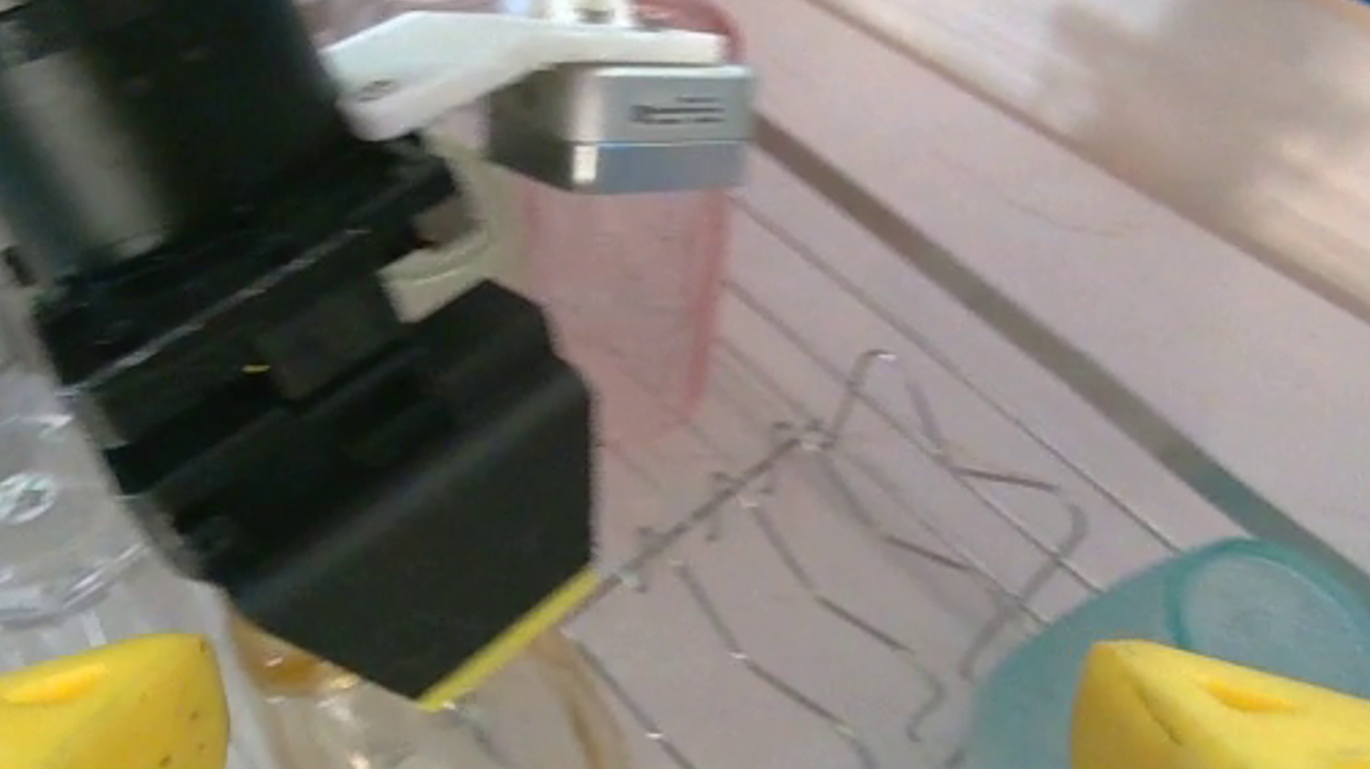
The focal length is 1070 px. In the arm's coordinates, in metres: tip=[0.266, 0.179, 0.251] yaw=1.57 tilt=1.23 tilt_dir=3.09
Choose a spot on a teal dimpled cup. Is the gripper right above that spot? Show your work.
Teal dimpled cup: at (1244, 599)
Where the gripper would land: below the picture
Gap right in the picture ≈ 0.161 m
Gap up in the picture ≈ 0.083 m
Picture right, in the arm's axes = (cos(yaw), sin(yaw)) = (cos(1.57), sin(1.57)) = (0.001, 1.000)
Picture up, in the arm's axes = (-sin(yaw), cos(yaw)) = (-1.000, 0.001)
Move = gap right × picture right + gap up × picture up = 0.161 × (0.001, 1.000) + 0.083 × (-1.000, 0.001) = (-0.083, 0.161) m
New position = tip + move = (0.266, 0.179) + (-0.083, 0.161) = (0.183, 0.340) m
Distance to move = √((-0.083)² + 0.161²) = 0.181 m
Lined up (within 0.02 m)? 0.181 ≥ 0.02, so no
